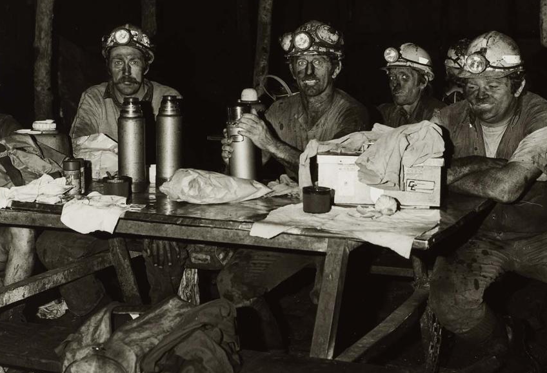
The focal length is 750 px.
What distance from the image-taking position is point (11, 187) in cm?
398

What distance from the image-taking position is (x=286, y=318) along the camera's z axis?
5760 millimetres

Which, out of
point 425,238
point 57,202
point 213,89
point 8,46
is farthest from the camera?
point 213,89

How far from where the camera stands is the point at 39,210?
3745 millimetres

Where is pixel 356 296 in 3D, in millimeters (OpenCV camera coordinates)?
(690, 918, 6227)

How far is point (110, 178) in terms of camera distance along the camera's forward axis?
12.9 ft

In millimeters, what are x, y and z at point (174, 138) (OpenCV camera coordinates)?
(-552, -266, 4152)

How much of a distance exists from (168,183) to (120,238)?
3.26 ft

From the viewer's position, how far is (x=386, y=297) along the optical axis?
6.26 meters

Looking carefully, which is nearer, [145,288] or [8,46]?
[145,288]

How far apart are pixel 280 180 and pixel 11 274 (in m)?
1.75

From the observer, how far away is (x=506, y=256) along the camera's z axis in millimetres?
4165

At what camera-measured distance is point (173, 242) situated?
448cm

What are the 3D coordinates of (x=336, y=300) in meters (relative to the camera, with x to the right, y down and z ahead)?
(0.27, 0.49, 3.24)

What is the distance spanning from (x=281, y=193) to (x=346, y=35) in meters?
9.41

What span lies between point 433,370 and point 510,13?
9095 millimetres

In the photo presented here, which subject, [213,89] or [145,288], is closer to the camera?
[145,288]

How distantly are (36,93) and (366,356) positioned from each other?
20.1 feet

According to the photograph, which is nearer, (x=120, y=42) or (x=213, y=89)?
(x=120, y=42)

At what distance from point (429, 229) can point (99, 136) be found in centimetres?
226

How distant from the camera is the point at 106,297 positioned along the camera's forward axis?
16.4 ft

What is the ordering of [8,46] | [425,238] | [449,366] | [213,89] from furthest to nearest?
[213,89], [8,46], [449,366], [425,238]

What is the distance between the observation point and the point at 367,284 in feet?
21.3
